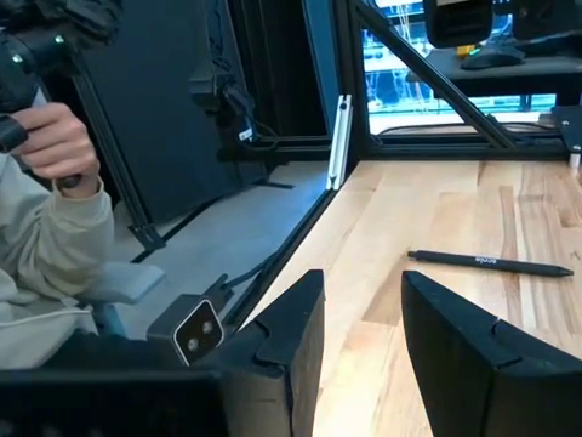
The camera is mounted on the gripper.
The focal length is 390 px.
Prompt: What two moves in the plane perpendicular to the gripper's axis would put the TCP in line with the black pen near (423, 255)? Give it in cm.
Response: Move the gripper 8.3 cm to the right and 11.5 cm down.

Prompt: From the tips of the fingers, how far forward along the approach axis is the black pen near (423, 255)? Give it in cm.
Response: The black pen near (423, 255) is 25.9 cm ahead.

